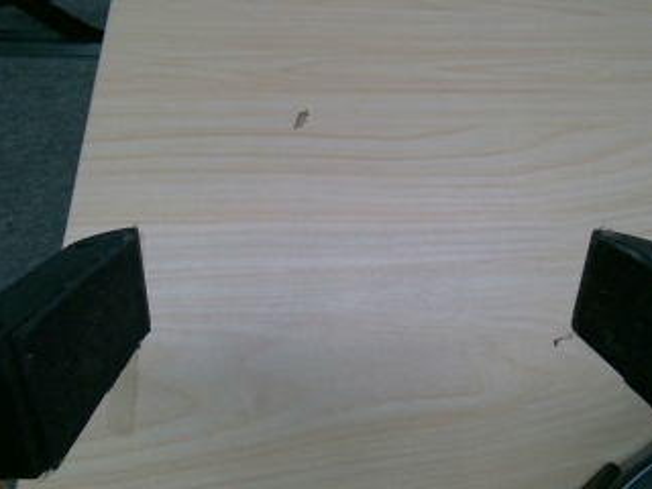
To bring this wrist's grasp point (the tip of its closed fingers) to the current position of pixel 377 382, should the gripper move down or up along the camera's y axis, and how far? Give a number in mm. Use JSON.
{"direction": "down", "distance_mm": 53}

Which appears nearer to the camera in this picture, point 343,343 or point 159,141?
point 343,343

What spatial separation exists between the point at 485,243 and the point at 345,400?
0.103 meters

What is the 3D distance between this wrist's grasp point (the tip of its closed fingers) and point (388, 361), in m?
0.086

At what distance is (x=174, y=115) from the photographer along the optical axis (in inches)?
9.26

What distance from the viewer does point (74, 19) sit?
42.56 inches

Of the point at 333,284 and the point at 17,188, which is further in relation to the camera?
the point at 17,188

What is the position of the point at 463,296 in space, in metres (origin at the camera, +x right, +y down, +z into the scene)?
(0.063, 0.024, 0.200)

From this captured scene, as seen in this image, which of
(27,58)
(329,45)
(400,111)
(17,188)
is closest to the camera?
(400,111)

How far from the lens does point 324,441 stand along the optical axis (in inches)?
6.51

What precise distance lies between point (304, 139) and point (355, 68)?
0.067 meters

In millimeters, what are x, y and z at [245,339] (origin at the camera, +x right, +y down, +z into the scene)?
(-33, 39, 181)

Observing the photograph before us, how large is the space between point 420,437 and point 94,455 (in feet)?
0.390

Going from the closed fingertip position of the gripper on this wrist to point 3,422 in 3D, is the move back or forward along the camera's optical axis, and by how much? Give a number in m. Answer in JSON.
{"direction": "back", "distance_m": 0.052}

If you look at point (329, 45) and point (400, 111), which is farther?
point (329, 45)

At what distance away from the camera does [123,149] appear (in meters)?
0.221

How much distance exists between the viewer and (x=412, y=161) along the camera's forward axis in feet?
0.775

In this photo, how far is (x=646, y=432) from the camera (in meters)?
0.179

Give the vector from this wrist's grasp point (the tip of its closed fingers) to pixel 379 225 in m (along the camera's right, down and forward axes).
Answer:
(0.015, -0.011, 0.103)

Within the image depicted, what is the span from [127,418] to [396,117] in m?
0.198

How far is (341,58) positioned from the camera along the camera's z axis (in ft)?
0.888

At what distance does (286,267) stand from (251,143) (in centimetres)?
7.4

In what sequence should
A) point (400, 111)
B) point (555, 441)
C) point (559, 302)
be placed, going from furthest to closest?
point (400, 111), point (559, 302), point (555, 441)

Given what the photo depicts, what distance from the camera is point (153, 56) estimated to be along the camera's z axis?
25.6 cm

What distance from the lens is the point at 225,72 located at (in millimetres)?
255

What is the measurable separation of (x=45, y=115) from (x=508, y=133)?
1065mm

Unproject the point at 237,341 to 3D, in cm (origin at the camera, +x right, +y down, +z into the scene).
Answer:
(-3.6, 3.9, 18.0)
